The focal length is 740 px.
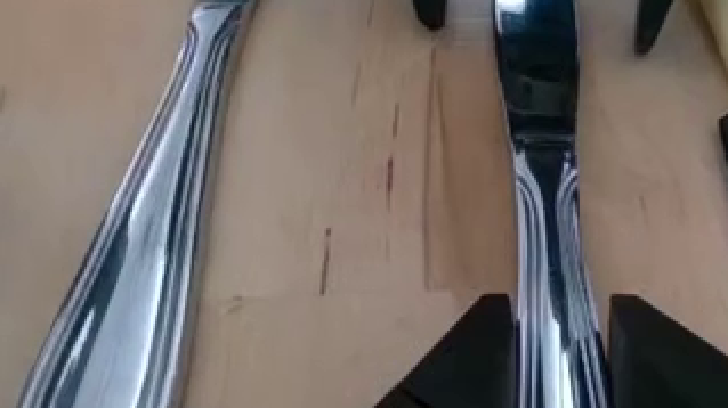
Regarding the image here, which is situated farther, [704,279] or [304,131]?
[304,131]

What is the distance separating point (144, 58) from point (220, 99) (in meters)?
0.022

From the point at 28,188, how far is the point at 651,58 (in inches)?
4.68

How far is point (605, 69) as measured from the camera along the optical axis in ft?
0.478

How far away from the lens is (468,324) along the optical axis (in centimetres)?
9.3

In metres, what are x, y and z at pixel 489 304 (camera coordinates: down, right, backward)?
(0.014, 0.018, -0.101)

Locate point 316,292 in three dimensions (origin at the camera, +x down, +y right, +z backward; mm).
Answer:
(14, -7, -116)

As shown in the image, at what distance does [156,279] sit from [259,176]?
0.085ft

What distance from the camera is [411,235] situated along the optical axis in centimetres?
12.1

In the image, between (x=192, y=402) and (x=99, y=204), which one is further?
(x=99, y=204)

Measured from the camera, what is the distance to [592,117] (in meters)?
0.137

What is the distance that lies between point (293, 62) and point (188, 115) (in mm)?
24

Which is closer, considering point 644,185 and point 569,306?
point 569,306

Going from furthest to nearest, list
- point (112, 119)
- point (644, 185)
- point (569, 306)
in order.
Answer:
point (112, 119), point (644, 185), point (569, 306)

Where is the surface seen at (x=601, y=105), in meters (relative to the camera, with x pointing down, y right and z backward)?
(-0.019, 0.046, -0.139)

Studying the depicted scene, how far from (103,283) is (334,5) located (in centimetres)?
7.8

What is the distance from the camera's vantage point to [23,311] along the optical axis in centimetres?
12.0

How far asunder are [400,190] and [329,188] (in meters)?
0.012

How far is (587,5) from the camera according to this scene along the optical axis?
16.1 cm

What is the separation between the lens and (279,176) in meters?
0.133

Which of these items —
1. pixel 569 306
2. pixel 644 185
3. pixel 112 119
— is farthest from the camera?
pixel 112 119

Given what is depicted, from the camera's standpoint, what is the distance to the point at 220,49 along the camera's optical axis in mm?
152

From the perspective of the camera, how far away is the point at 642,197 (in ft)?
0.397
